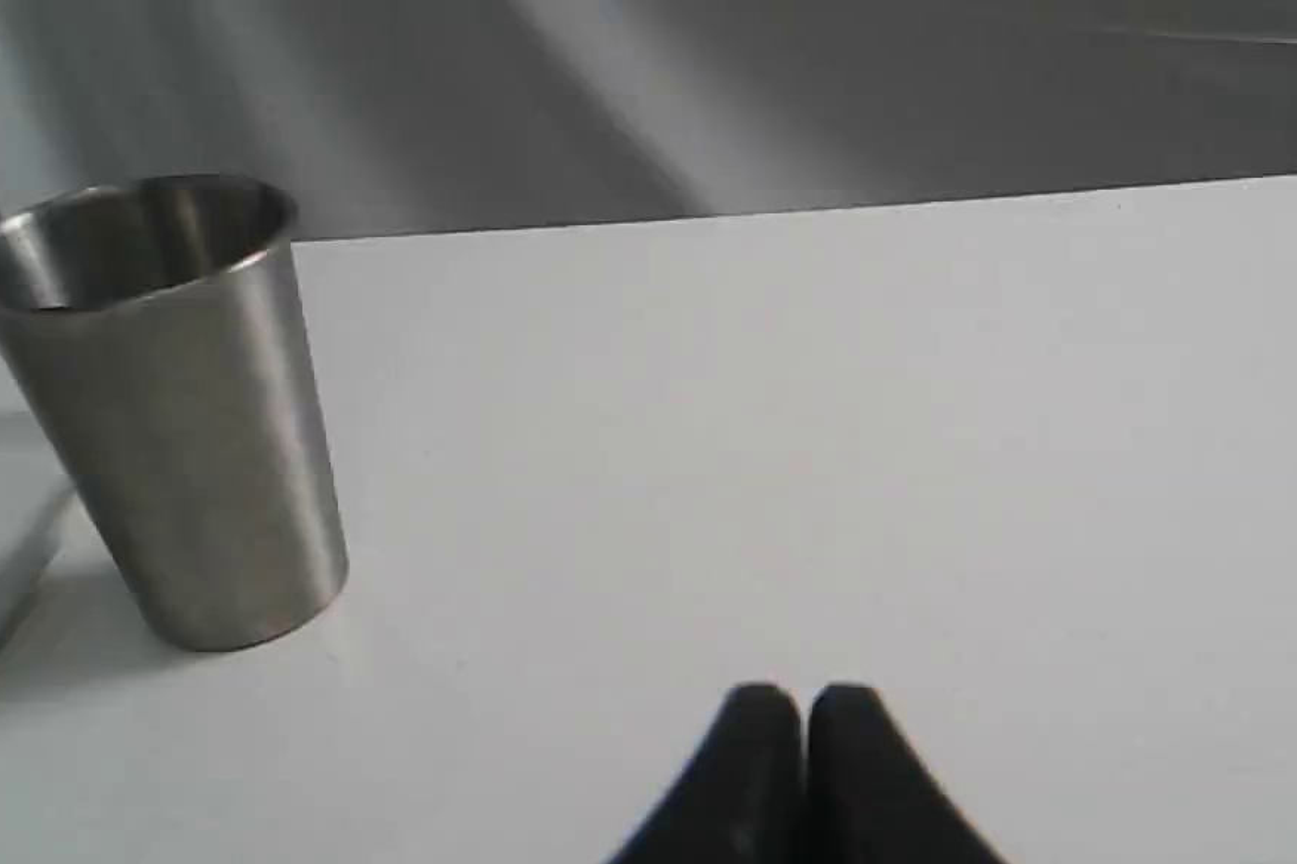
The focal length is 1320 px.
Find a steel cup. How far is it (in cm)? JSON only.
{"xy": [175, 430], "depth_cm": 36.3}
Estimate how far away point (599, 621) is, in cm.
41.8
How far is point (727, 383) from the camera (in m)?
0.55
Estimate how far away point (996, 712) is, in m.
0.38
